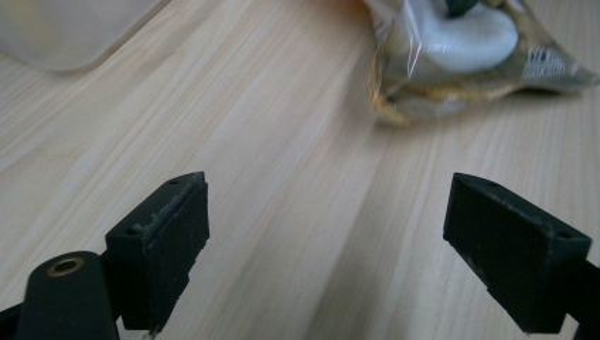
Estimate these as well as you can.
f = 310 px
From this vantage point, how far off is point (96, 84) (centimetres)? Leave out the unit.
16.5

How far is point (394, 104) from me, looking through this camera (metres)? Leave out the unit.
0.144

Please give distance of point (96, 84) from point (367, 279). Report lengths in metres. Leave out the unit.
0.171

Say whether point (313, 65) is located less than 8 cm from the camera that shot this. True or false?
False

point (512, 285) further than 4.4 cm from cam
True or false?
True

